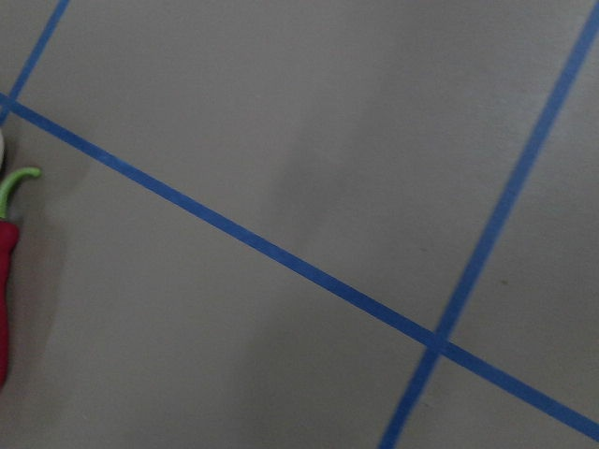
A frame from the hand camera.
Q: For this image, determine the depth of the surface at 511,226.
A: approximately 29.3 centimetres
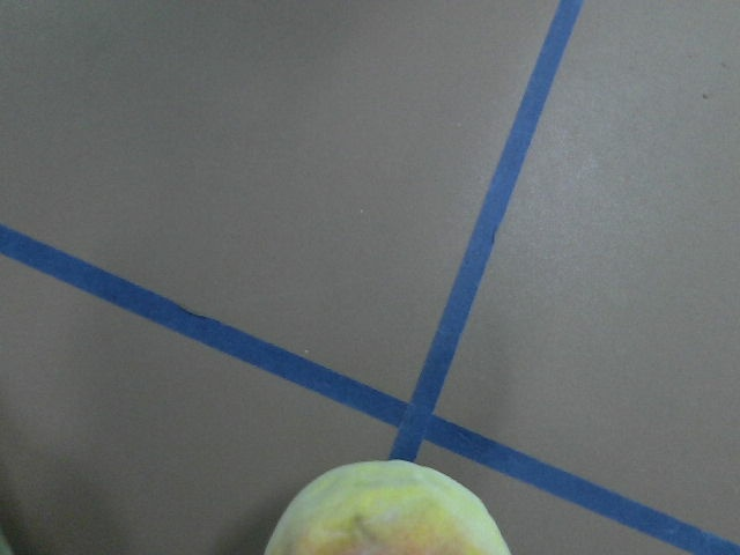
Q: For this image, determine the depth of the surface at 624,156.
A: approximately 23.7 centimetres
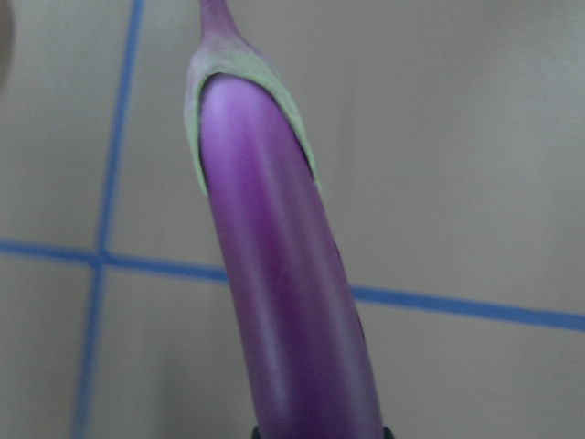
Q: For this image, determine the depth of the surface at 525,333.
A: approximately 28.5 centimetres
